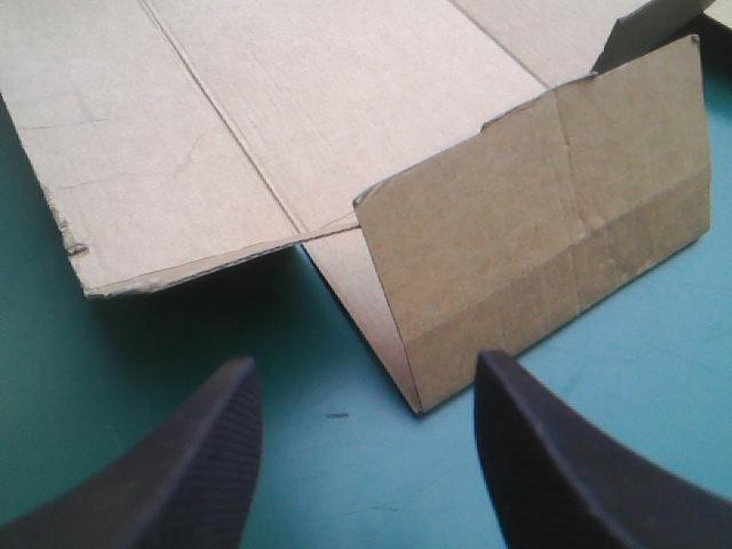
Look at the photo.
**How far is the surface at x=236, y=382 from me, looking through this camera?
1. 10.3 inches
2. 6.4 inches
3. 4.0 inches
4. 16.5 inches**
3. 4.0 inches

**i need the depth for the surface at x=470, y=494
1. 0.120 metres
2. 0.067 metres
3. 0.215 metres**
3. 0.215 metres

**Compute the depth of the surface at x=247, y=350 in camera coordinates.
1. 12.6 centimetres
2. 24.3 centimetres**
2. 24.3 centimetres

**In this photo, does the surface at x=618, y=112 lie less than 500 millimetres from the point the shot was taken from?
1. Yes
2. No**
1. Yes

